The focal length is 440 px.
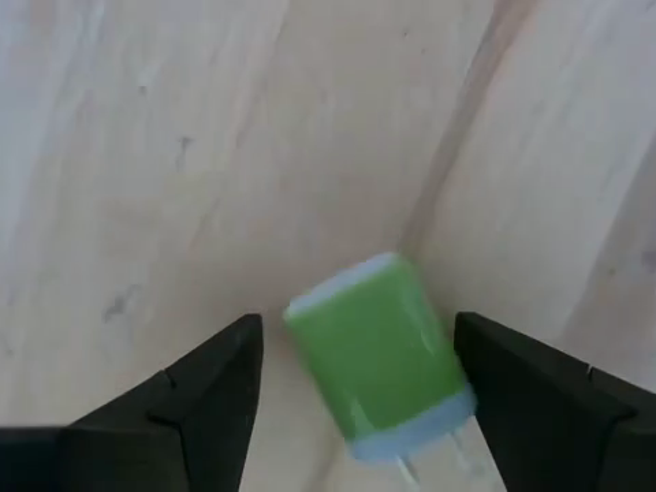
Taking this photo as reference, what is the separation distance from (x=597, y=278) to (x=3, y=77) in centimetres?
16.6

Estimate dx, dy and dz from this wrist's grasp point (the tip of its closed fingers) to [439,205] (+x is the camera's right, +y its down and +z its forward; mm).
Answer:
(22, -31, 7)

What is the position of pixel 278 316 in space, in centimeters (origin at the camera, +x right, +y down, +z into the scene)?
(-1.4, 1.9, 11.9)

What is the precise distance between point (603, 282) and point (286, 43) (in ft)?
0.340

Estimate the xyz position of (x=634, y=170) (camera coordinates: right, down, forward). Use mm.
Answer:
(79, -19, 115)

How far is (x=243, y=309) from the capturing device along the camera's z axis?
11.9 cm

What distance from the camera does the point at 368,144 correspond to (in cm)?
11.5

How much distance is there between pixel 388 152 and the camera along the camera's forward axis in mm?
115

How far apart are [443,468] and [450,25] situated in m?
0.118

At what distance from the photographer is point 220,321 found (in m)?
0.120

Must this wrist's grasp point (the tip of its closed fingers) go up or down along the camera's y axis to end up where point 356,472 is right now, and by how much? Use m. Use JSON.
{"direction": "down", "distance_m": 0.043}

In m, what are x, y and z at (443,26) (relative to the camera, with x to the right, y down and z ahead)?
(0.029, -0.055, 0.112)

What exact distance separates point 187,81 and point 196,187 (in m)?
0.027

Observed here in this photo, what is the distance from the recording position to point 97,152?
115 millimetres

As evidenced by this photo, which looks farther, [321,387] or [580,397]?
[321,387]

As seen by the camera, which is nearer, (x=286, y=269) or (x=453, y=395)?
(x=453, y=395)

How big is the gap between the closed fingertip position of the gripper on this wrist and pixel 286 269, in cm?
2.4

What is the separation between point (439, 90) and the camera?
0.114 meters

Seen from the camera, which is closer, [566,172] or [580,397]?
[580,397]

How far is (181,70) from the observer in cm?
11.3

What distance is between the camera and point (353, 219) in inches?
4.60

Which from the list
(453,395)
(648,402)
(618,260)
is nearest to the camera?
(648,402)

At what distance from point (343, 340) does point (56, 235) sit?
0.083m

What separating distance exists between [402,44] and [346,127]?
2.5 centimetres

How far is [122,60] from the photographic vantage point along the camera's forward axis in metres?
0.113

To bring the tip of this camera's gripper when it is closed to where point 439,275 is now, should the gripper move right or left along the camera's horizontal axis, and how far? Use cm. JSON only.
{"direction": "right", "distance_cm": 2.2}

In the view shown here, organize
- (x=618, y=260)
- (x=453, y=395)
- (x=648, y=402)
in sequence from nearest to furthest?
(x=648, y=402), (x=453, y=395), (x=618, y=260)
